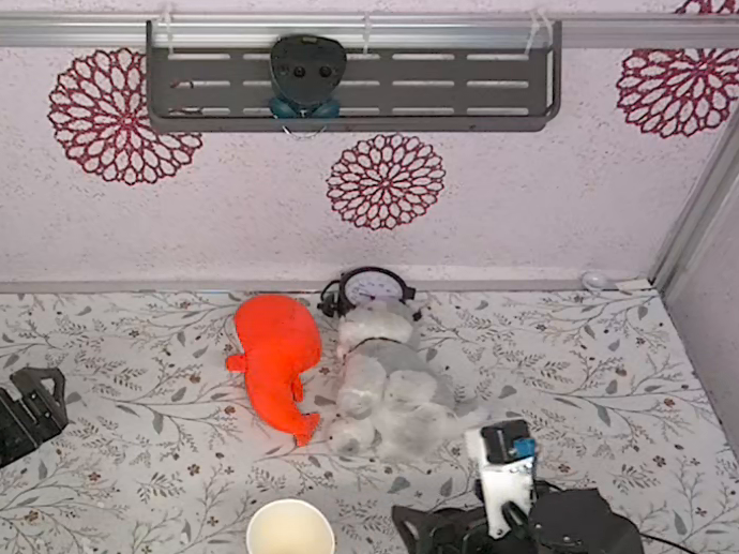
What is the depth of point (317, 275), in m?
1.27
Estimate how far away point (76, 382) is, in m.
1.13
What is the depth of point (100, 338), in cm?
117.8
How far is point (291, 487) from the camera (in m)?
1.02
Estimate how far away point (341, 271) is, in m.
1.25
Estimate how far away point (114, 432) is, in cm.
107.3
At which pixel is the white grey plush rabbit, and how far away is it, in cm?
(390, 402), 96.6 cm
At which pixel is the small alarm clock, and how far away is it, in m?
(357, 285), 1.216 m
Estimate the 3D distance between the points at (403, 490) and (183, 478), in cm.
28.1
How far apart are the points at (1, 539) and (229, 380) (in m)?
0.37
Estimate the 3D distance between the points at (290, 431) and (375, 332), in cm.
17.3
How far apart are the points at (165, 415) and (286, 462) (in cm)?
18.0
